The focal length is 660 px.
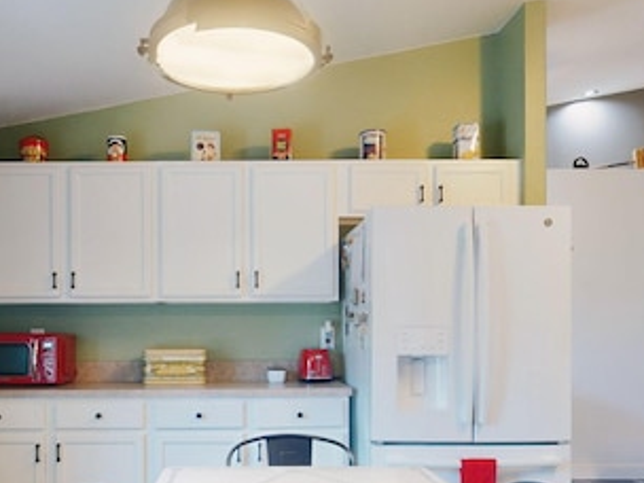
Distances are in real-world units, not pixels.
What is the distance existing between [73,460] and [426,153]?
2695mm

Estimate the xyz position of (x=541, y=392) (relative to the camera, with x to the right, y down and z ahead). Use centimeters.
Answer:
(100, 72, 312)

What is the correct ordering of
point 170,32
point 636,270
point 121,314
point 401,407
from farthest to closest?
point 636,270
point 121,314
point 401,407
point 170,32

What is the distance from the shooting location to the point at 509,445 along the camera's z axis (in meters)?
3.07

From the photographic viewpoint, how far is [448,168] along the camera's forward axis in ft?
12.6

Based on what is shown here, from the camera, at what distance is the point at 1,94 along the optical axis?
137 inches

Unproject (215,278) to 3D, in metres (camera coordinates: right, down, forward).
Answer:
(-0.61, 0.22, 3.65)

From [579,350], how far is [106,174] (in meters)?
3.87

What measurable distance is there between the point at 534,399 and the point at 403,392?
1.94ft

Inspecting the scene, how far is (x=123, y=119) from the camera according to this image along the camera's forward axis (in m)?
3.96

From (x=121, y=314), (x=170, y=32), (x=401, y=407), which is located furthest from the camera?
(x=121, y=314)

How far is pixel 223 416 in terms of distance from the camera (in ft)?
10.8

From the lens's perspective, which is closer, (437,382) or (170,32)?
(170,32)

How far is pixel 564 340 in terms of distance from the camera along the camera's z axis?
318 cm

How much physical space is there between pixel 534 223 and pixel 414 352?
813 millimetres

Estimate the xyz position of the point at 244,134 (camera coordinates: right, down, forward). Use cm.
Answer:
(-48, -62, 405)

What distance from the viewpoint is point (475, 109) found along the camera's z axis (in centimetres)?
423

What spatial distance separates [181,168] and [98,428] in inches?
59.0

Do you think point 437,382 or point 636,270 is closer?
point 437,382

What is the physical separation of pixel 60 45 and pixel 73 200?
0.84m

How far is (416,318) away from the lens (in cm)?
309

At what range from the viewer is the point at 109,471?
3154mm
